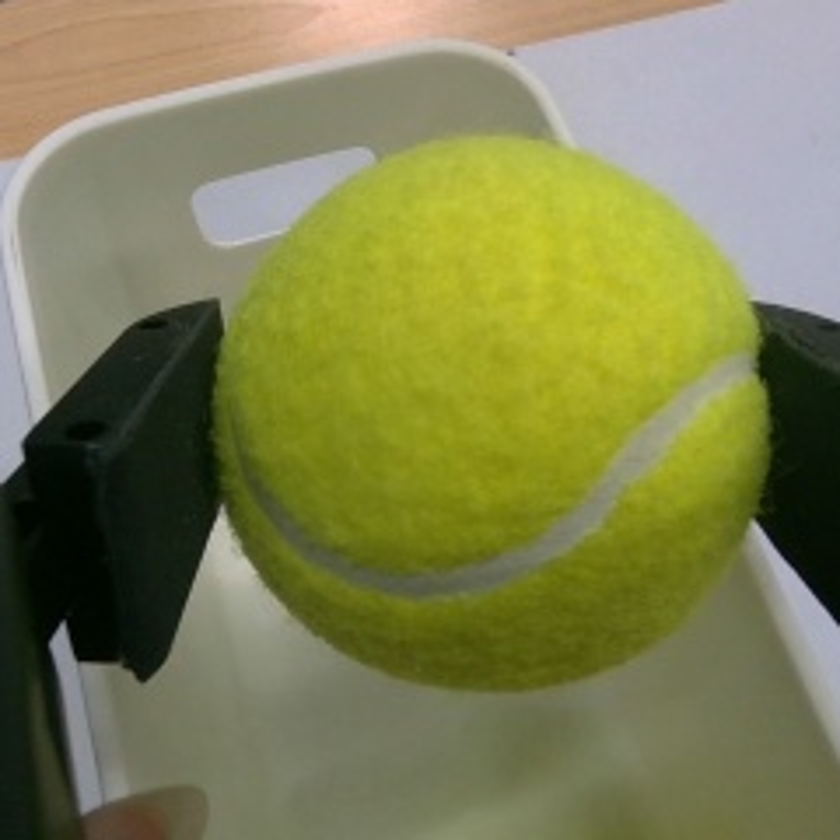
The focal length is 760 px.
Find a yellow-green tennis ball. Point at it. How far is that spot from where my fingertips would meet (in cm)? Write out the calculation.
Where the fingertips would meet: at (463, 387), depth: about 10.8 cm
Yellow-green tennis ball: at (488, 397), depth: about 6.1 cm
Forward = object depth - fingertip depth = 6.1 - 10.8 = -4.7 cm
Right of the fingertips: about 0.0 cm
Down from the fingertips: about 0.3 cm
Straight-line distance = sqrt(forward^2 + right^2 + down^2) = sqrt((-4.7)^2 + 0.0^2 + 0.3^2) = 4.7 cm
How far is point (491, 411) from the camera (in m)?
0.061
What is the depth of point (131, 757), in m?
0.101
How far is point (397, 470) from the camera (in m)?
0.063
